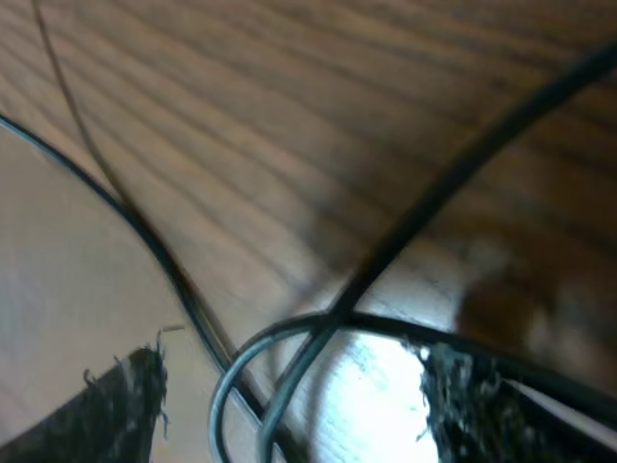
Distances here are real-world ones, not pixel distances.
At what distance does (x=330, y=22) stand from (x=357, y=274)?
66 mm

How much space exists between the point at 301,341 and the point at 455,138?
0.074m

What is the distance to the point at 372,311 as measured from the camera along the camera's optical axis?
116mm

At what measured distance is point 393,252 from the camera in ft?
0.356

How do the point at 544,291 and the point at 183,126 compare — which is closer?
the point at 544,291

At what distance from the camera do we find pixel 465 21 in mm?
89

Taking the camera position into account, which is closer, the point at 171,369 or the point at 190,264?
the point at 190,264

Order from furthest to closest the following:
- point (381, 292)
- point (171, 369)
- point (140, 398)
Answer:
point (171, 369), point (381, 292), point (140, 398)

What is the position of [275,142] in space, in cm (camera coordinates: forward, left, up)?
(12.1, 1.0, 2.6)

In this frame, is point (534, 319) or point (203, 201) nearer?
point (534, 319)

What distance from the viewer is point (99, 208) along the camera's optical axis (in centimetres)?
17.6

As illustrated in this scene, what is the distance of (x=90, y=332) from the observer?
20.3 cm

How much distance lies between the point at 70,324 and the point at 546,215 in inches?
8.73

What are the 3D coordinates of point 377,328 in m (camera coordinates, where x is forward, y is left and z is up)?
(0.115, -0.019, -0.026)

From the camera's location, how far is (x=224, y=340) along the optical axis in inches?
5.92

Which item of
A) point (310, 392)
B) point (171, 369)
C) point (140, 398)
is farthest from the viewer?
point (171, 369)

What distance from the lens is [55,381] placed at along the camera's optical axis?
0.238 metres

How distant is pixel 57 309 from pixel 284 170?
171mm

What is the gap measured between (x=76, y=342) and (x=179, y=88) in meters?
0.153

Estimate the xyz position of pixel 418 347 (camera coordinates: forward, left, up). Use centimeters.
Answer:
(11.0, -2.8, -3.0)

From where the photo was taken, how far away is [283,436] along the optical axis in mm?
144

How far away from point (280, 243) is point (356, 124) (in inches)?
1.68

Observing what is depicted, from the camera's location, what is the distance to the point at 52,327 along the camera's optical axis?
22.5 cm
